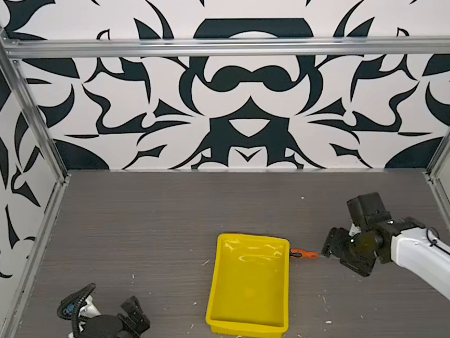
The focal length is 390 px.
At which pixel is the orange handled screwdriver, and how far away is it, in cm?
(295, 253), 101.5 cm
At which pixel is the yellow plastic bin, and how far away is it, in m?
(249, 287), 0.988 m
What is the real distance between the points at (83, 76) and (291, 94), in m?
0.556
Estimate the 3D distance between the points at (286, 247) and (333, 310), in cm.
18.8
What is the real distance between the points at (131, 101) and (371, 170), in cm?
77.2
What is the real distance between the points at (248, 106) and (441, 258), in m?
0.698
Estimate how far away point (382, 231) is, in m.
0.670
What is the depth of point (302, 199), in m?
1.174
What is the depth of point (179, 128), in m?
1.167
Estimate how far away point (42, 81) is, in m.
1.042
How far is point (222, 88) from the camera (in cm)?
107.9
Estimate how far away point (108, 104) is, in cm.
109.5
